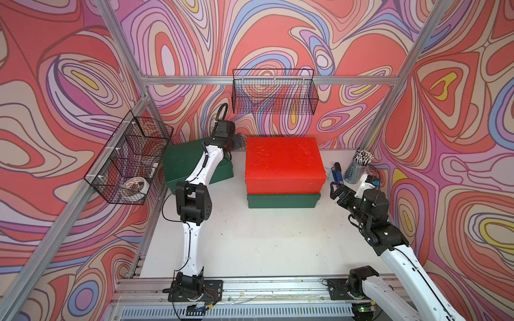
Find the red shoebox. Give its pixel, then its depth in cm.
(272, 167), 83.0 cm
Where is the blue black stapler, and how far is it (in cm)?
(336, 171), 107.6 cm
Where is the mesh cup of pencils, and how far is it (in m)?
(355, 171), 1.004 m
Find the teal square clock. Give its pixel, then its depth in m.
(328, 174), 1.079 m
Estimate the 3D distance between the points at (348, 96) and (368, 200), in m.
0.654
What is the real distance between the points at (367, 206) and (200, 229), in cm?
50.4
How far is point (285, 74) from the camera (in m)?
0.923
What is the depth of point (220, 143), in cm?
70.7
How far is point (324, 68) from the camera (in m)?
0.899
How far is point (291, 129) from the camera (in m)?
1.159
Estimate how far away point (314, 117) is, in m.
1.100
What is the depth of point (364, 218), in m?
0.594
